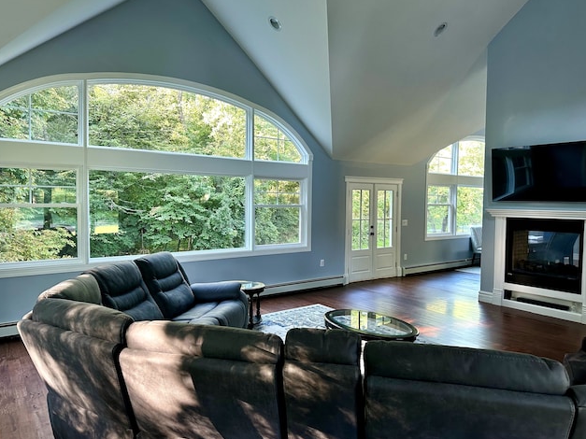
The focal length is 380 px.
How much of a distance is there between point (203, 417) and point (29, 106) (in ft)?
13.5

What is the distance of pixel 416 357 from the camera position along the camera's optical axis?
1.44m

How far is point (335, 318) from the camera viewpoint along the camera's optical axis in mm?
3738

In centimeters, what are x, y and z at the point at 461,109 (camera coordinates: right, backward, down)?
(301, -674, -196)

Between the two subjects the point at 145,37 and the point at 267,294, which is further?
the point at 267,294

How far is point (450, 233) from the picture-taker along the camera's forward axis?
8.93 meters

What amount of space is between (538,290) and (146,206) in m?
5.60

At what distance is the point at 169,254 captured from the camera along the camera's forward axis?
3968 mm

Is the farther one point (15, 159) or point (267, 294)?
point (267, 294)

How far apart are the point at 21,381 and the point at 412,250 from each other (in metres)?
7.02

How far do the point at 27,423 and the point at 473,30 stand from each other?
254 inches

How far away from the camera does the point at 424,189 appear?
8310mm

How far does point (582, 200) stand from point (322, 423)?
4980mm

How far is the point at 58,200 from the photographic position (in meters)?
4.35

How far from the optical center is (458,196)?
9.08 meters

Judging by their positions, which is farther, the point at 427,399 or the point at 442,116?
the point at 442,116

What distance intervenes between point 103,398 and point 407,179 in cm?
719

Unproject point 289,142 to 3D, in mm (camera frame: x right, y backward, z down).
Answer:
(-62, -6331, -1295)

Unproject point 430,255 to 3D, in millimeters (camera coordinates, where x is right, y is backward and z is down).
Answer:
(3099, -8494, 812)

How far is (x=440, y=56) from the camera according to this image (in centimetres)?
530

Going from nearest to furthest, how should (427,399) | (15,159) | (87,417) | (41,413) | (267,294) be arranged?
(427,399) → (87,417) → (41,413) → (15,159) → (267,294)

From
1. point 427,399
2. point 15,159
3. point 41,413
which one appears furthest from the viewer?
point 15,159

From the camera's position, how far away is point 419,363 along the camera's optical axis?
143cm
